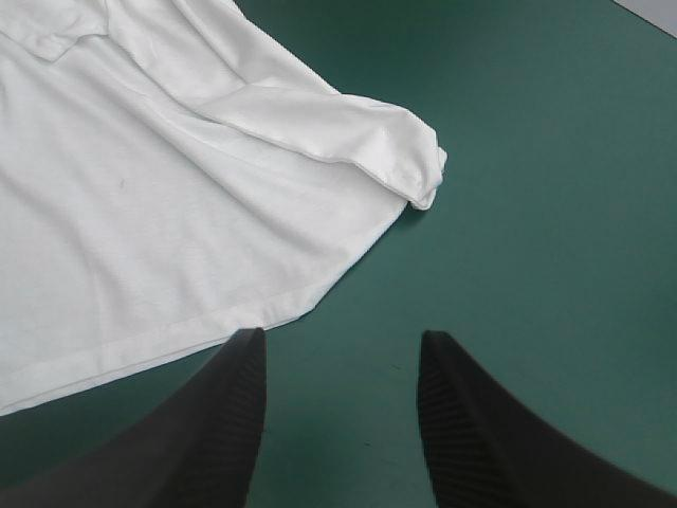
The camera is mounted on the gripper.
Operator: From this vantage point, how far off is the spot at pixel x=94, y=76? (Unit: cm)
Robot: Roughly 45 cm.
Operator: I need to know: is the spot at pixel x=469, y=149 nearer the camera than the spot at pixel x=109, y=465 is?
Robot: no
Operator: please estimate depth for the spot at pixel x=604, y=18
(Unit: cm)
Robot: 52 cm.
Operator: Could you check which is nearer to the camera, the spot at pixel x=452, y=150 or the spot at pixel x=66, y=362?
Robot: The spot at pixel x=66, y=362, I think.
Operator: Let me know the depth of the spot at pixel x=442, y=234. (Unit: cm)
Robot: Around 42 cm.
